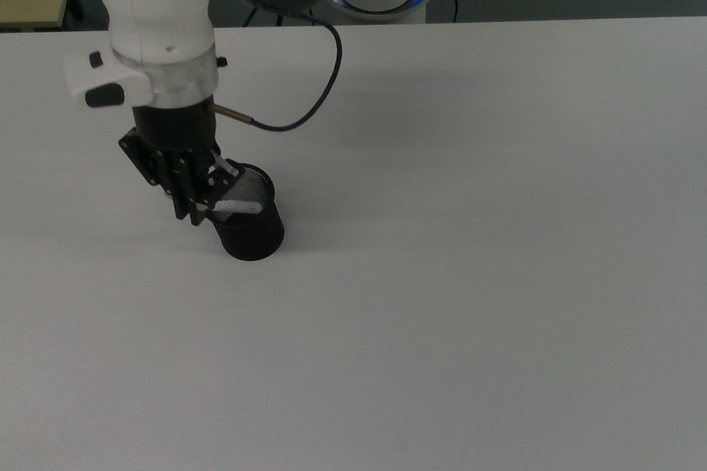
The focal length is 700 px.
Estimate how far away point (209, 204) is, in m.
0.741
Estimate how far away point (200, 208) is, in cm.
76.1
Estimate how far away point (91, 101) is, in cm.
59.8
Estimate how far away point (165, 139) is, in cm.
65.6
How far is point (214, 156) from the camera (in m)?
0.705
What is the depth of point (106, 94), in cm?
59.8
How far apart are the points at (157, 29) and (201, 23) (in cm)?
3.9
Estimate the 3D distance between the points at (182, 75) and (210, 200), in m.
0.164
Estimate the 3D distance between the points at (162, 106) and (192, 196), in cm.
14.0
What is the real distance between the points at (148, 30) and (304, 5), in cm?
13.8
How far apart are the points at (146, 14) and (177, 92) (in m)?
0.076
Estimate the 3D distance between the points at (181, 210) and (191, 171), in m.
0.080
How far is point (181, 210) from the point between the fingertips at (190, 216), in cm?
1.6
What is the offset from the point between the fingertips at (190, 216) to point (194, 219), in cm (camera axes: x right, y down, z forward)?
0.9, 0.5, -1.4
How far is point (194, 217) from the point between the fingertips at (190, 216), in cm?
2.2
